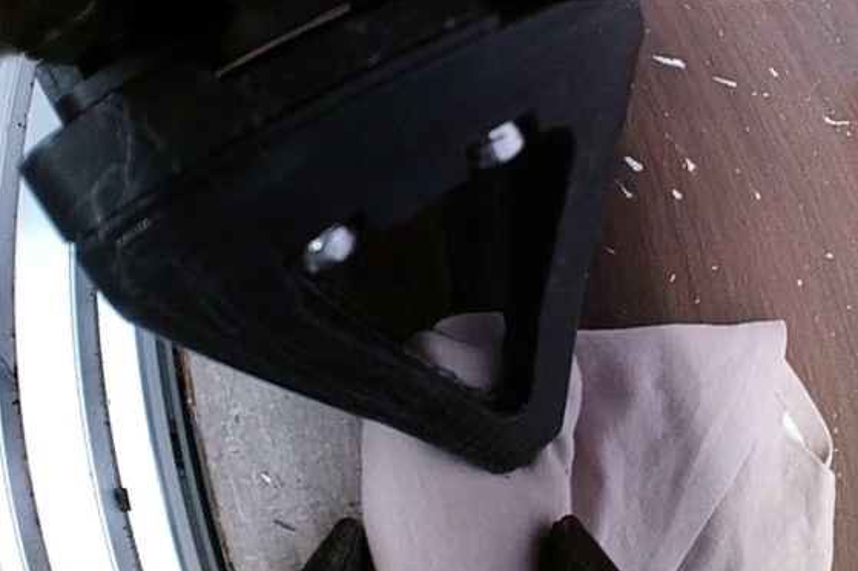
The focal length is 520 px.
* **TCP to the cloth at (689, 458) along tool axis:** 0.020 metres
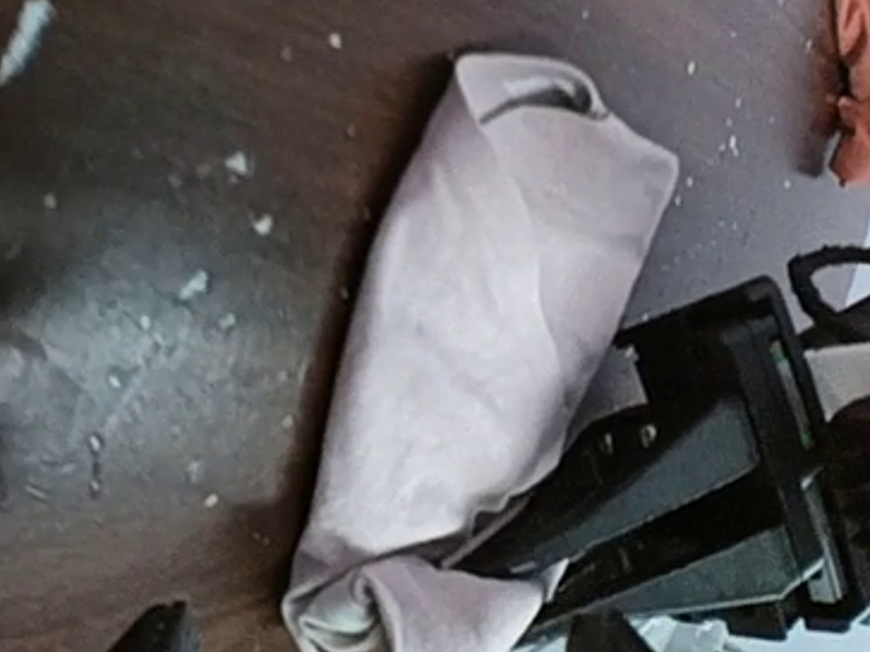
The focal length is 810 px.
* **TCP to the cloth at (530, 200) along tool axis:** 0.093 metres
